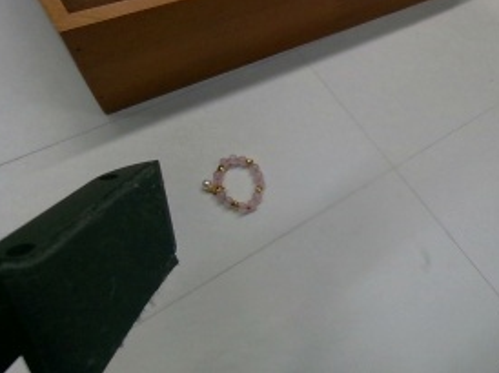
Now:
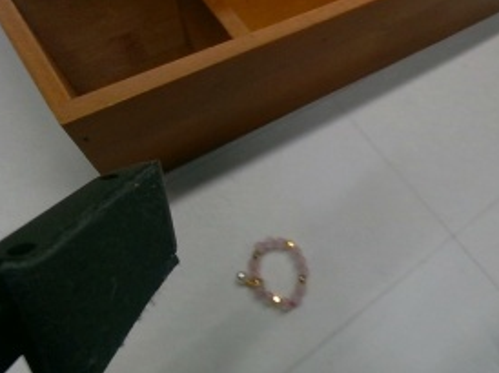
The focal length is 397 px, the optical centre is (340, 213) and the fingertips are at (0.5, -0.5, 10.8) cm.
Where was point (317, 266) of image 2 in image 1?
[273, 181]
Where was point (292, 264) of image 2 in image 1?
[251, 178]
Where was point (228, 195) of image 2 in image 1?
[200, 122]
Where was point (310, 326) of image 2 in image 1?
[263, 227]
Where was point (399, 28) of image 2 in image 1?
out of view
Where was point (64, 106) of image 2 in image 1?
[62, 18]
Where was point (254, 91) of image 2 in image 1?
[224, 32]
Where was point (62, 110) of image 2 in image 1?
[60, 20]
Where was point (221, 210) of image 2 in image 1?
[193, 132]
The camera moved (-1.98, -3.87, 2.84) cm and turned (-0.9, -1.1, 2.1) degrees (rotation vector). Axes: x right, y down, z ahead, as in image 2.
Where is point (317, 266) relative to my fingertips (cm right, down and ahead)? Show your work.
Match in image 1: (273, 181)
Lens distortion: small
Without the rotation = (273, 181) rotated by (0.9, 1.1, -2.1) degrees = (279, 177)
Parallax in y = 177 - 266 = -89 px
Pixels from centre = 177 - 213 = -36 px
Depth = (focal length * move down - pixels from centre * move ahead) / parallax = (397 * (-3.87) - (-36) * 2.84) / (-89) = (-1536.39 - (-102.24)) / (-89) = -1434.15 / (-89) = 16.1 cm
Right of the camera = (x - centre x) * depth / focal length = (317 - 340) * 16.1 / 397 = -0.9 cm
Down from the camera = (y - centre y) * depth / focal length = (266 - 213) * 16.1 / 397 = 2.1 cm
From the fingertips = (right, down, depth) - fingertips = (-0.9, 2.1, 16.1) - (0.5, -0.5, 10.8) = (-1.4, 2.6, 5.3) cm
Between the fingers? no
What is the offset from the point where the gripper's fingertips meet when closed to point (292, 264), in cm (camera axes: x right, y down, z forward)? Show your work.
Match in image 1: (251, 178)
Lens distortion: small
Without the rotation = (251, 178) rotated by (0.9, 1.1, -2.1) degrees = (258, 175)
Parallax in y = 175 - 264 = -89 px
Pixels from centre = 175 - 213 = -38 px
Depth = (focal length * move down - pixels from centre * move ahead) / parallax = (397 * (-3.87) - (-38) * 2.84) / (-89) = (-1536.39 - (-107.92)) / (-89) = -1428.47 / (-89) = 16.1 cm
Right of the camera = (x - centre x) * depth / focal length = (292 - 340) * 16.1 / 397 = -1.9 cm
Down from the camera = (y - centre y) * depth / focal length = (264 - 213) * 16.1 / 397 = 2.1 cm
From the fingertips = (right, down, depth) - fingertips = (-1.9, 2.1, 16.1) - (0.5, -0.5, 10.8) = (-2.4, 2.6, 5.3) cm
Between the fingers? no
